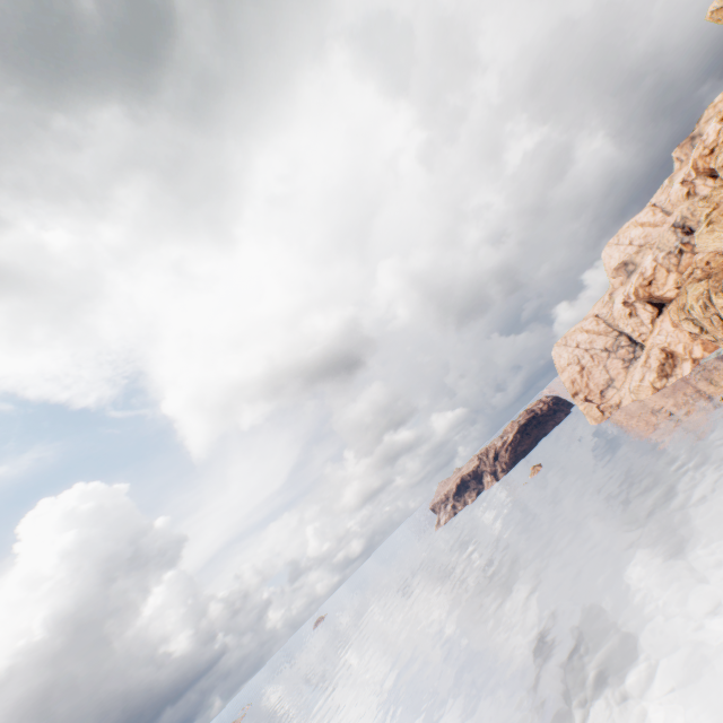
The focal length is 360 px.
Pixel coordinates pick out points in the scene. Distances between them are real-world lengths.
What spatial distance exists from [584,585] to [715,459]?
27.7 metres

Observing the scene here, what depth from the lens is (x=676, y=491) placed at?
56156 millimetres

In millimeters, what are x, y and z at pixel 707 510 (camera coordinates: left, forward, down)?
(-45526, 47531, 19532)

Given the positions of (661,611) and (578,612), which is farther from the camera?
(578,612)

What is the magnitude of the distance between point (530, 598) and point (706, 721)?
38.9 meters

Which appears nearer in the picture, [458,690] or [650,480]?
[458,690]

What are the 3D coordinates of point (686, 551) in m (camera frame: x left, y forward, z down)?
(-40.06, 44.59, 23.48)

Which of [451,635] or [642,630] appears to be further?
[451,635]

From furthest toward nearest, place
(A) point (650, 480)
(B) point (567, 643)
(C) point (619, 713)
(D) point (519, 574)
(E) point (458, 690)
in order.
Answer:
(D) point (519, 574)
(A) point (650, 480)
(E) point (458, 690)
(B) point (567, 643)
(C) point (619, 713)

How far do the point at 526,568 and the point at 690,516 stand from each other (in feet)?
118

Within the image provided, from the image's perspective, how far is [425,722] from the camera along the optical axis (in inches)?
2341

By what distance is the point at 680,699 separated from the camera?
3142 centimetres

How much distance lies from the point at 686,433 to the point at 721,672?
50.8m

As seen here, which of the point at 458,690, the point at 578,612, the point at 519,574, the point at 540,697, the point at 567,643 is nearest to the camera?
the point at 540,697

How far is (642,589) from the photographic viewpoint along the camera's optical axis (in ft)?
149

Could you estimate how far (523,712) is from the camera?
44.5 m

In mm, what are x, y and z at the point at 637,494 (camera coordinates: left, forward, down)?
(-49425, 64688, 23752)

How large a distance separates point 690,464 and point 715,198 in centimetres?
5918

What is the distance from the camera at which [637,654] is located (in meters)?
38.4

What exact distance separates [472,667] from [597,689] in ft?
95.5

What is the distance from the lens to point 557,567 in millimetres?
66125

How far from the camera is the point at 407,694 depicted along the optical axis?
2857 inches

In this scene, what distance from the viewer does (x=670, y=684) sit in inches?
1308
